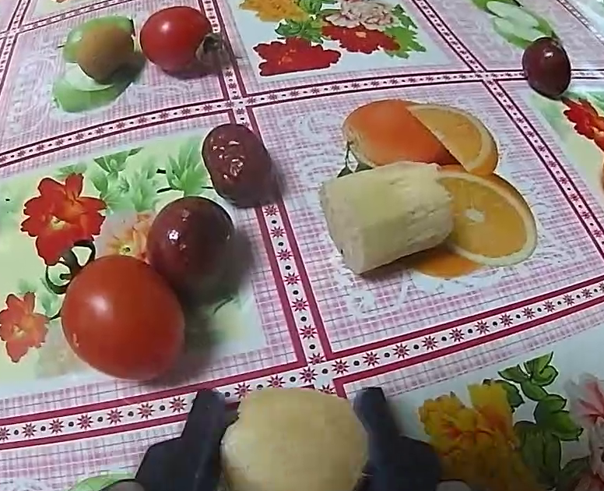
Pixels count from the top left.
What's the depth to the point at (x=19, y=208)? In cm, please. About 16.2 centimetres
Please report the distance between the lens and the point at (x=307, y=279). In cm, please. About 14.9 centimetres
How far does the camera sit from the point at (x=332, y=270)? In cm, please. About 15.1 centimetres
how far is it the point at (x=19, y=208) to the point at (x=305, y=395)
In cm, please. About 13.3 centimetres
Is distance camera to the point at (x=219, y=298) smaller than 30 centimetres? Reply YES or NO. YES
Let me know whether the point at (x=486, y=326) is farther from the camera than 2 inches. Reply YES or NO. YES
